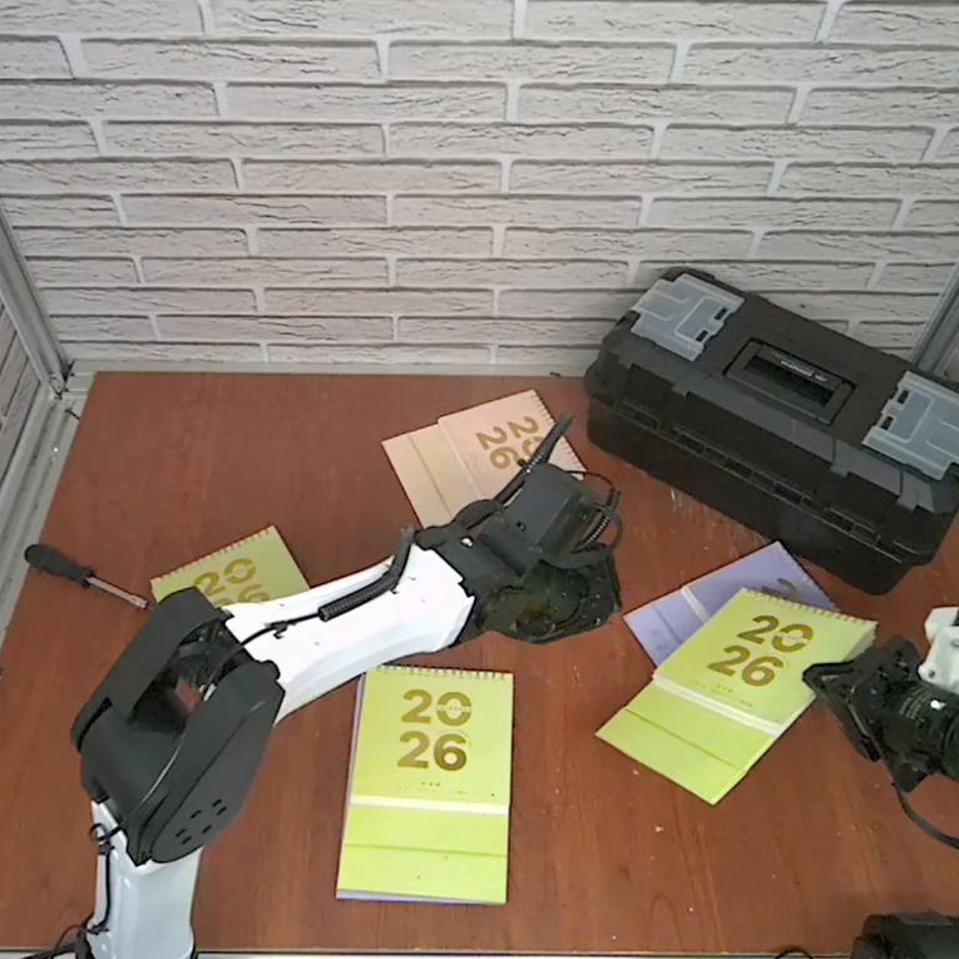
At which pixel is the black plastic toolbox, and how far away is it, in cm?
(844, 455), 92.8 cm
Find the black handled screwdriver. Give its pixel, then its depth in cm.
(48, 557), 103.0 cm
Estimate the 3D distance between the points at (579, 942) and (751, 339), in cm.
64.6
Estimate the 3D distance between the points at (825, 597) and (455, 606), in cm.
57.1
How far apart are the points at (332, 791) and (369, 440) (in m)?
0.445
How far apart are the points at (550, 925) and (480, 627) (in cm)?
33.3
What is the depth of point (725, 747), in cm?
76.7
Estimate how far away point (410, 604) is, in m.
0.594
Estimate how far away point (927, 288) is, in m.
1.179
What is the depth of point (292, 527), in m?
1.054
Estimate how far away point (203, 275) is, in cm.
115.8
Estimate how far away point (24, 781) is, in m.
0.883
